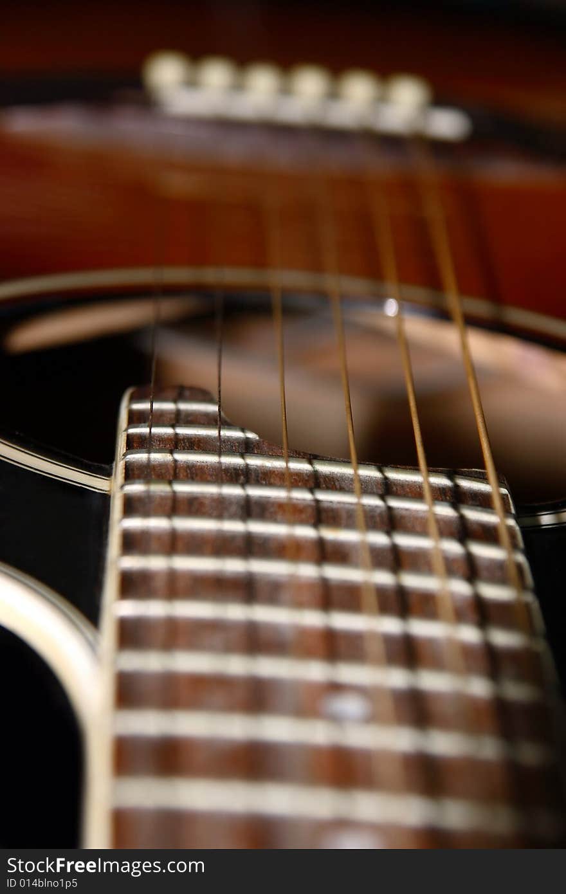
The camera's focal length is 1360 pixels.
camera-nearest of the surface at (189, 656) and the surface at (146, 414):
The surface at (189, 656)
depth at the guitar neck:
0.17 m
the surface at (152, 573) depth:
0.18 m
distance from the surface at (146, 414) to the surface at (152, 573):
0.04 m
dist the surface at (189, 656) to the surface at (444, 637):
0.03 m
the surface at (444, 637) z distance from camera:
0.17 m
